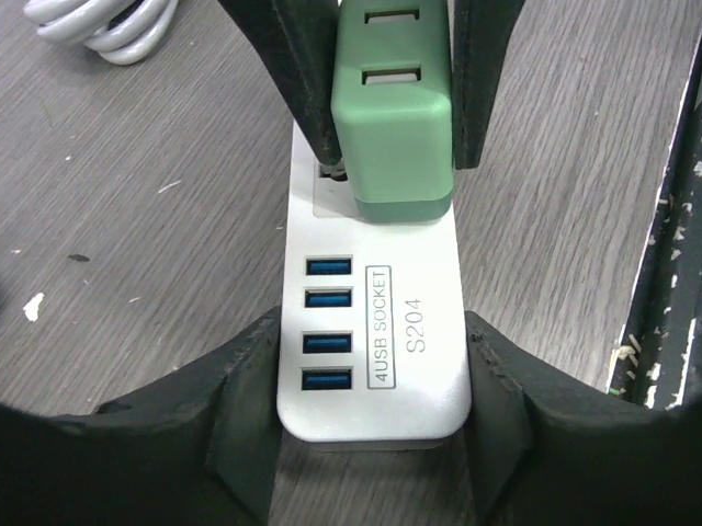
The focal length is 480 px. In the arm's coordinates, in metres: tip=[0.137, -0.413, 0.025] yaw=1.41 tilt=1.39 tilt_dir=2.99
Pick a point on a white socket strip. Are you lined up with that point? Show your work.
White socket strip: at (373, 358)
Going straight down, the gripper lands at: (373, 322)
Offset right in the image ≈ 0.002 m
Offset up in the image ≈ -0.021 m
Image right, in the arm's axes = (cos(yaw), sin(yaw)) = (cos(1.41), sin(1.41)) = (0.160, 0.987)
Image up, in the arm's axes = (-sin(yaw), cos(yaw)) = (-0.987, 0.160)
Move = offset right · image right + offset up · image up = 0.002 · (0.160, 0.987) + (-0.021) · (-0.987, 0.160) = (0.021, -0.001) m
New position = tip + move = (0.137, -0.413) + (0.021, -0.001) = (0.158, -0.414) m
Distance to move = √(0.021² + (-0.001)²) = 0.021 m
Lined up (within 0.02 m)? 0.021 ≥ 0.02, so no
